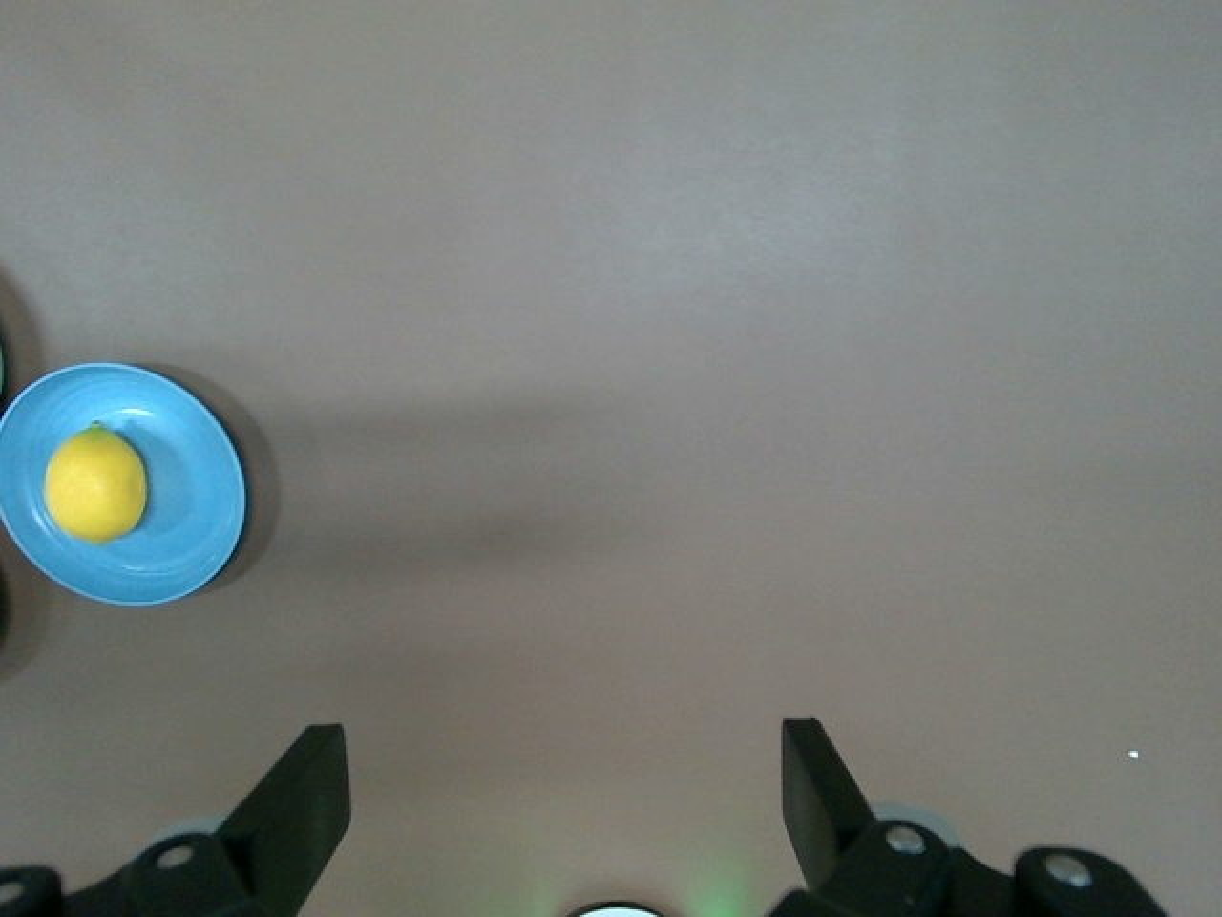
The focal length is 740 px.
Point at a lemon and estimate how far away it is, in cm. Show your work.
Position in the image: (96, 484)
Opposite edges: (69, 440), (122, 535)
Size in pixels = √((122 − 69)² + (535 − 440)²) = 109 px
Actual size ≈ 8.0 cm
Distance from the camera = focal length × actual size / size in pixels = 740 × 8.0 / 109 = 54.3 cm
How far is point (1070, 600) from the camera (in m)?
0.624
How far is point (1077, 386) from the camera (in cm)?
58.4
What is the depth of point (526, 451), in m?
0.598
